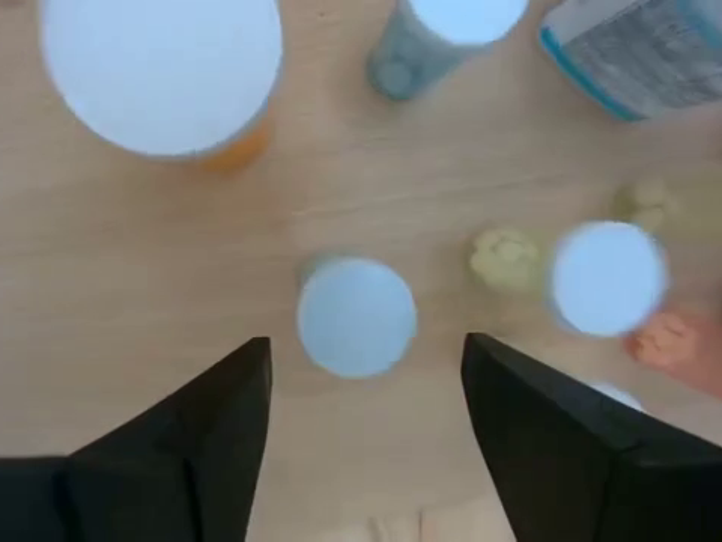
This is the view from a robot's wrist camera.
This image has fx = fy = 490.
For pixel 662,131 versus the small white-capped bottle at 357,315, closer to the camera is the small white-capped bottle at 357,315.
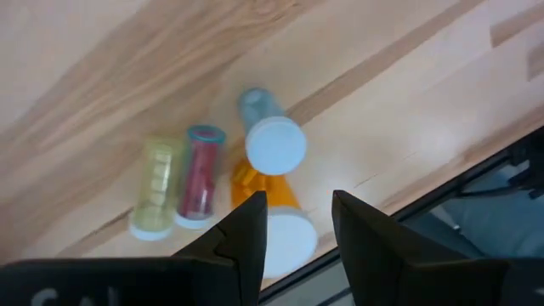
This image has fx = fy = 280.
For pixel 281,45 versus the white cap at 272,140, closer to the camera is the white cap at 272,140.
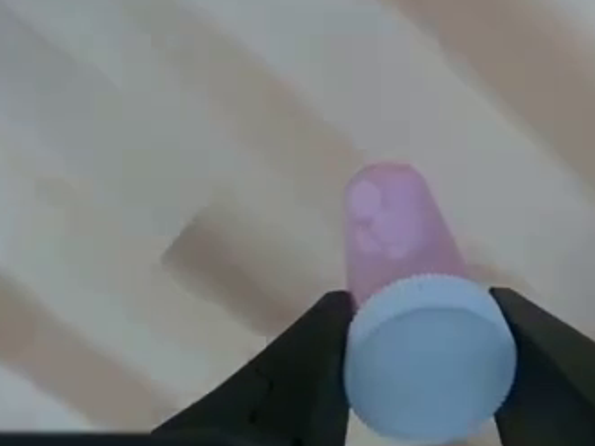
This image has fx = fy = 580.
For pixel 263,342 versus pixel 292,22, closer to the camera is pixel 292,22.
